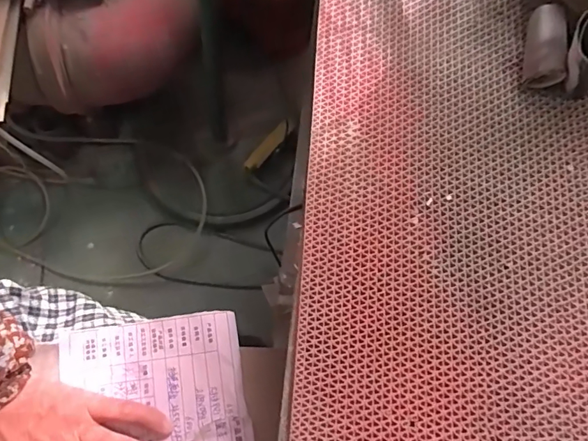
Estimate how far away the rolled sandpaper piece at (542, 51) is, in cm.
34.5
